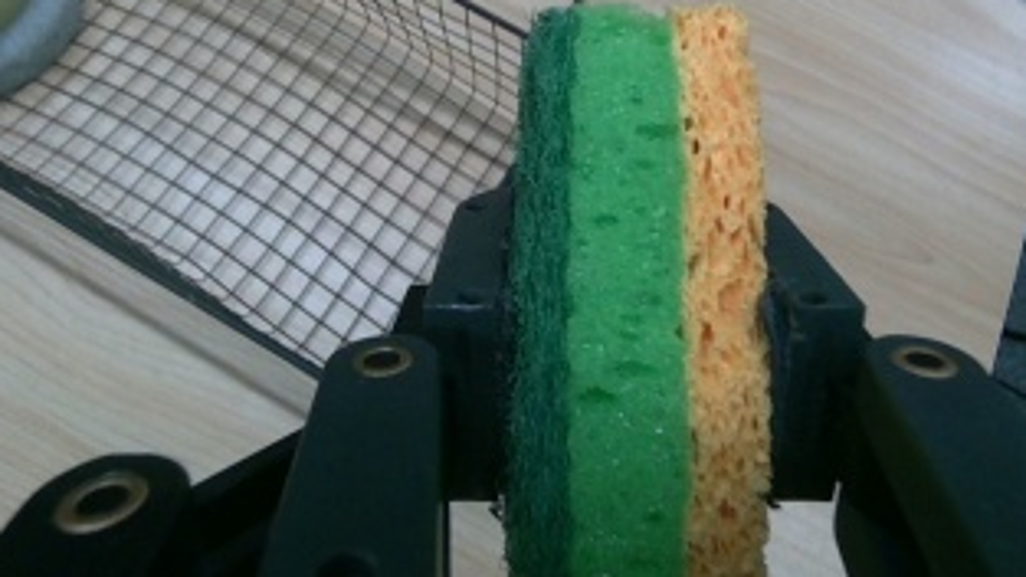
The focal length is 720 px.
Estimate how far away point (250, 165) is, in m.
0.32
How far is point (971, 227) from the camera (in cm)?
33.8
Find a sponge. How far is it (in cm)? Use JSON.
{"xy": [637, 444], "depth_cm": 6.8}
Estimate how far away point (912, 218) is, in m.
0.34
